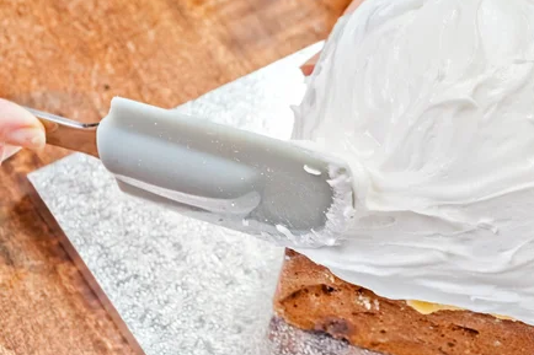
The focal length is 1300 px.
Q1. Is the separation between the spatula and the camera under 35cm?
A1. no

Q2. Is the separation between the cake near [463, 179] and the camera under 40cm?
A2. no

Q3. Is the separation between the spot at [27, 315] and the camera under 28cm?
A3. no

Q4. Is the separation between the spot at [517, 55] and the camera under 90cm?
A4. yes

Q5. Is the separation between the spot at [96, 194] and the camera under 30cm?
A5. no

